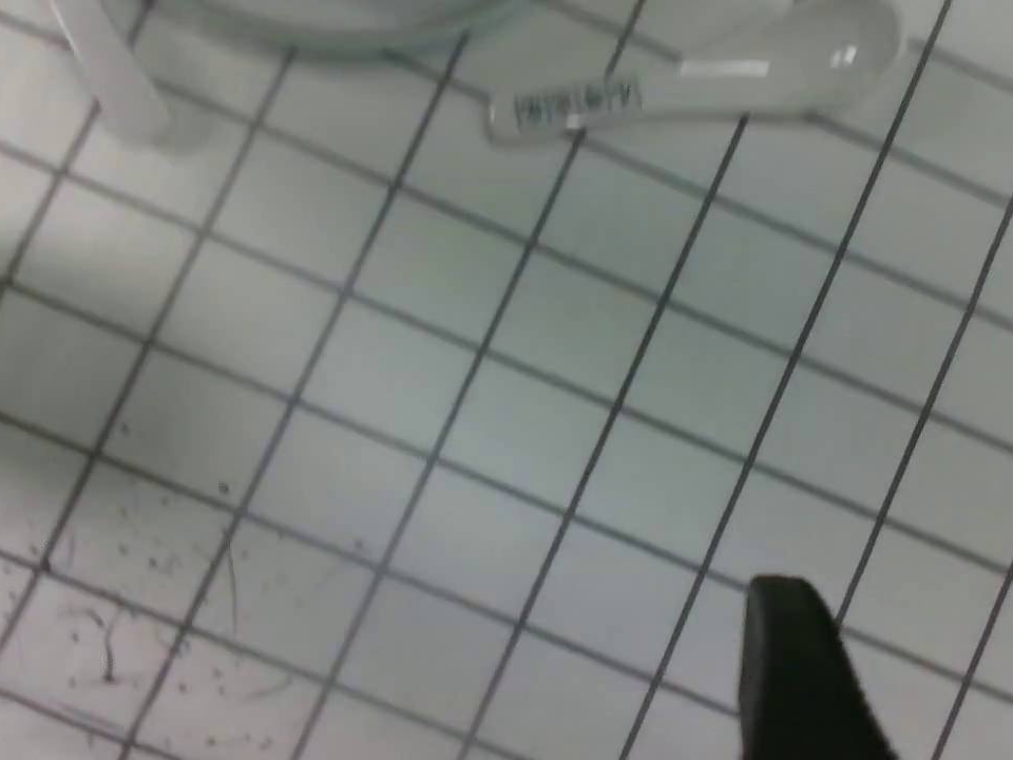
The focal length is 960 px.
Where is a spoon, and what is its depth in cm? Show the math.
Location: (796, 67)
Edges: (488, 120), (902, 37)
Apparent size = √((902 - 488)² + (120 - 37)²) = 422 px
Actual size ≈ 13.3 cm
Distance from the camera = focal length × actual size / apparent size = 960 × 13.3 / 422 = 30.3 cm
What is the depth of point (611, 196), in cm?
31.9
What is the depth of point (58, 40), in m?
0.307
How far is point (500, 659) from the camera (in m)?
0.307
